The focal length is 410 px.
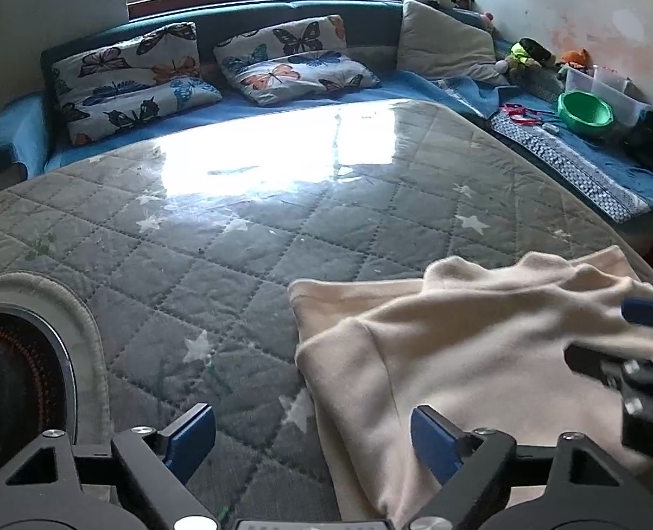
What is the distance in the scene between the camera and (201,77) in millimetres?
1487

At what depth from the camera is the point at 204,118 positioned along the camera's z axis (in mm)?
1298

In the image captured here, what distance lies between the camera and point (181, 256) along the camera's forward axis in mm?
277

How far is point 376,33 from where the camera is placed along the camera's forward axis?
1.76m

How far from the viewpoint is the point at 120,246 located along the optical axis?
0.29 meters

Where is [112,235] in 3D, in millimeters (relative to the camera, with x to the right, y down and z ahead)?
(-175, -29, 297)

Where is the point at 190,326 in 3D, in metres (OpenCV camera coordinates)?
(-0.081, 0.036, 0.229)

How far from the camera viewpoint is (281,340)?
0.22 meters

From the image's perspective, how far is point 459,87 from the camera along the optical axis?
165.5cm

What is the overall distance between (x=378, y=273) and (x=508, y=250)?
11.5 cm

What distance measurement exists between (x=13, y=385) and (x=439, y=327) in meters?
0.26

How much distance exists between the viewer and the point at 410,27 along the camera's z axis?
1760 millimetres

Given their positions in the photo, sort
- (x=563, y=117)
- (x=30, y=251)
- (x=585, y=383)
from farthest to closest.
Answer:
1. (x=563, y=117)
2. (x=30, y=251)
3. (x=585, y=383)

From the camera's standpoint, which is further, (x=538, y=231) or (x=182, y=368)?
(x=538, y=231)

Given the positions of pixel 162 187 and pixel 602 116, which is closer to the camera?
pixel 162 187

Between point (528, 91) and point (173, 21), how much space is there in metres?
1.69

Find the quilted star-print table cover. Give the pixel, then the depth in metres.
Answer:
(230, 235), 0.295 metres

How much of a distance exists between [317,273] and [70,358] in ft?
0.56
